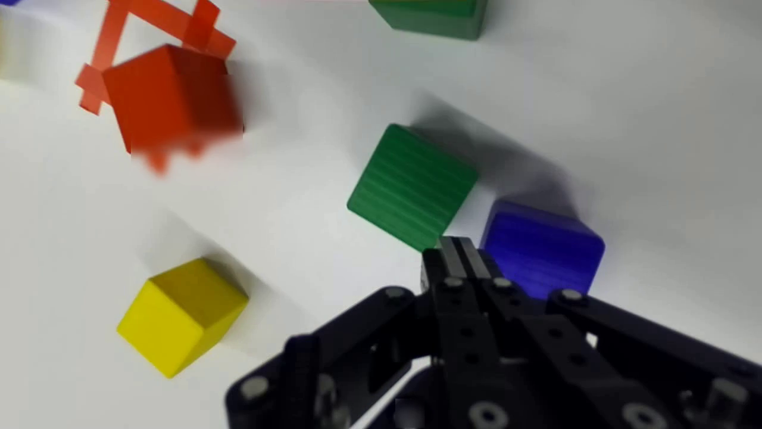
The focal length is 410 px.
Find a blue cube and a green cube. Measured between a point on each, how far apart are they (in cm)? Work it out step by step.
Blue cube: pixel (542, 250), depth ≈ 18.5 cm
Green cube: pixel (413, 187), depth ≈ 19.6 cm
Difference across the image ≈ 6.5 cm
Depth difference = 19.6 - 18.5 = 1.1 cm
Straight-line distance = √(difference across the image² + depth difference²) = √(6.5² + 1.1²) = 6.6 cm
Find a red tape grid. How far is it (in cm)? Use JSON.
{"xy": [163, 18], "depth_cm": 27.1}
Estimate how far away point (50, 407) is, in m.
0.36
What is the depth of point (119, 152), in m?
0.30
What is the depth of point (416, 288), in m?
0.26
